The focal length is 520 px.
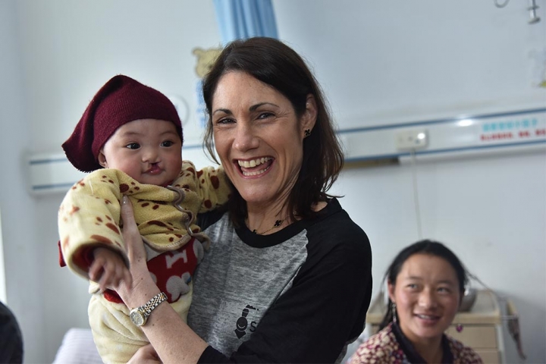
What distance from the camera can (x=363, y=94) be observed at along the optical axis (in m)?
1.92

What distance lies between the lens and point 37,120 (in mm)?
1646

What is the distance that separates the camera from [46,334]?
134 cm

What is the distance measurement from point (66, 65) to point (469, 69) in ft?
4.92

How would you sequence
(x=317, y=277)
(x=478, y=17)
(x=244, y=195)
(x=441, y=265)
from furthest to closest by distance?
1. (x=478, y=17)
2. (x=441, y=265)
3. (x=244, y=195)
4. (x=317, y=277)

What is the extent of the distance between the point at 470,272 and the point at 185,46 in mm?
1425

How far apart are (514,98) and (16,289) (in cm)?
169

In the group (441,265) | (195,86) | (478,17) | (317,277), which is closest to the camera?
(317,277)

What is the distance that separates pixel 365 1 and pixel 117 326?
121 cm

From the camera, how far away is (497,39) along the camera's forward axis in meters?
1.80

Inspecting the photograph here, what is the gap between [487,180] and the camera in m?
1.89

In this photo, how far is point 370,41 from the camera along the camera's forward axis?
5.87 feet

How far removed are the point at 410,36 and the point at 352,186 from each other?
58 centimetres

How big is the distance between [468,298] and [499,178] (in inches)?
20.1

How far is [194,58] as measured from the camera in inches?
86.3

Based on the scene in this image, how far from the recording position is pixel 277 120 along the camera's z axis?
87cm

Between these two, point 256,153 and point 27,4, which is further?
point 27,4

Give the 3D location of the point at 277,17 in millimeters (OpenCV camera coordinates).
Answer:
(16, -636, 2020)

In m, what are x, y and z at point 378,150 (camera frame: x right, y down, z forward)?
(0.37, -0.11, 1.82)

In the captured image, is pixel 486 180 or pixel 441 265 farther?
pixel 486 180

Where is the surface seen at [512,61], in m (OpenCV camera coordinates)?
(0.84, -0.42, 1.83)

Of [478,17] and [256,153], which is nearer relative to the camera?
[256,153]

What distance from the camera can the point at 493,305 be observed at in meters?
1.74
